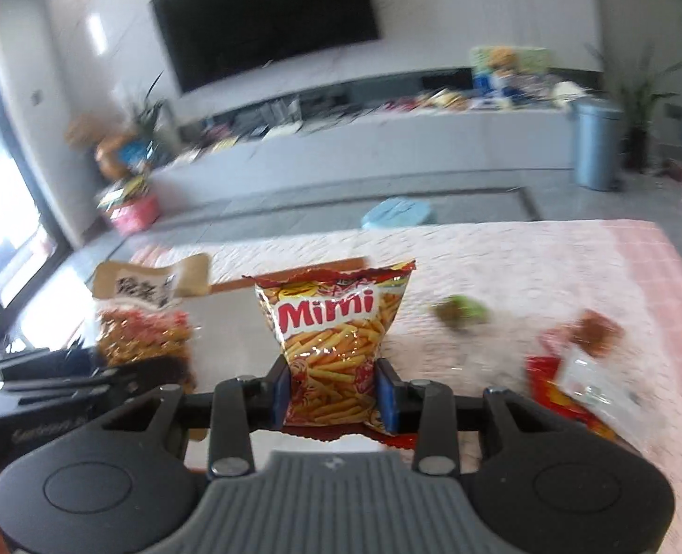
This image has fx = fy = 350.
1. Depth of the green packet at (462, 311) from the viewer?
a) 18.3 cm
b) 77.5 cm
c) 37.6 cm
c
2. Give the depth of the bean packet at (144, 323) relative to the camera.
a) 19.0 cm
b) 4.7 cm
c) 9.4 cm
a
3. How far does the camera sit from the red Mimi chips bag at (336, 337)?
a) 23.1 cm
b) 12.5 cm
b
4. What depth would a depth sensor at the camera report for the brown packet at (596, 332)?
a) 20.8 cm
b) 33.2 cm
b
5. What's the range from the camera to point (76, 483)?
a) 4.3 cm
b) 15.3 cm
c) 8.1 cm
a
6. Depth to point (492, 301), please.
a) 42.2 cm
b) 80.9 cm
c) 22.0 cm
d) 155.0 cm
a
